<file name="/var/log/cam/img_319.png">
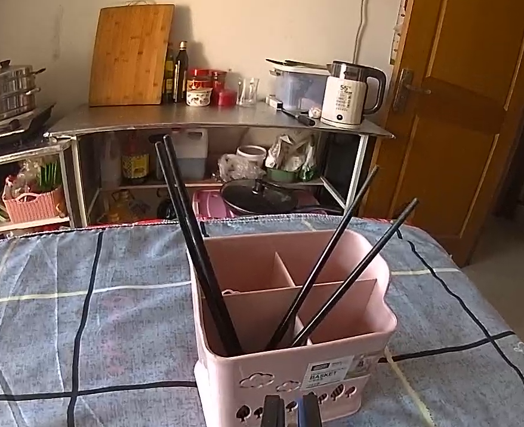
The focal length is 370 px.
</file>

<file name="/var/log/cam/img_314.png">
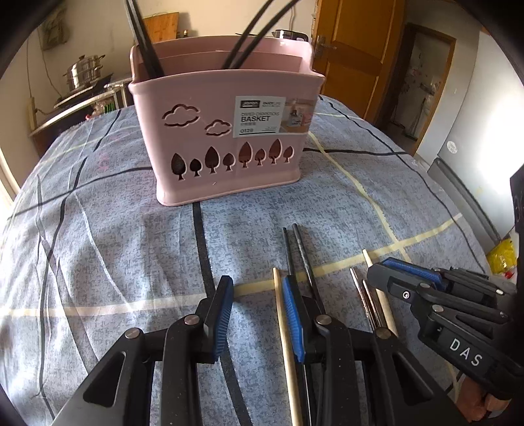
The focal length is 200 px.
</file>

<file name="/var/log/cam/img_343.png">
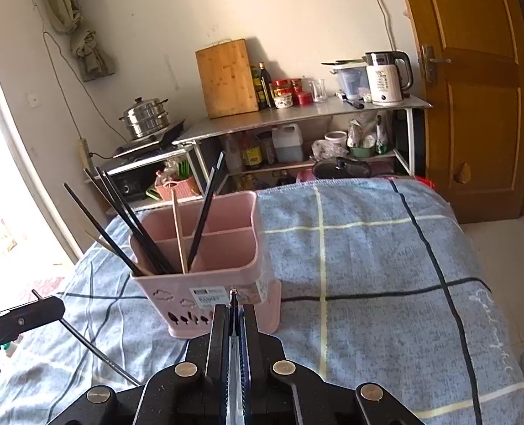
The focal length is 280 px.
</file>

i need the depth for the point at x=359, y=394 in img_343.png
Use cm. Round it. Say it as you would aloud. six centimetres
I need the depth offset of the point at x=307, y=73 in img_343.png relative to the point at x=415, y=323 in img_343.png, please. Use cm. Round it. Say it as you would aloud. one hundred nineteen centimetres
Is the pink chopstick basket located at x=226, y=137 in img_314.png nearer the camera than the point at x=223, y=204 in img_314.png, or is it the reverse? the pink chopstick basket located at x=226, y=137 in img_314.png
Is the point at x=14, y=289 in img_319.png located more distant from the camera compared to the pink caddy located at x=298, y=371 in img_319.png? yes
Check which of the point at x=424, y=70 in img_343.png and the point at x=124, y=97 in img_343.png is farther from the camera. the point at x=124, y=97 in img_343.png
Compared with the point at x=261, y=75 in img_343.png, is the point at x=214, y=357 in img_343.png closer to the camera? yes
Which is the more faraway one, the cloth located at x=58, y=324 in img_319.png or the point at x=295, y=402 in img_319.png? the cloth located at x=58, y=324 in img_319.png
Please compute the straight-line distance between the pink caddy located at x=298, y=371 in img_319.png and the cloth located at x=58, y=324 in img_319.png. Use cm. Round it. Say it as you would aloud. twenty-nine centimetres
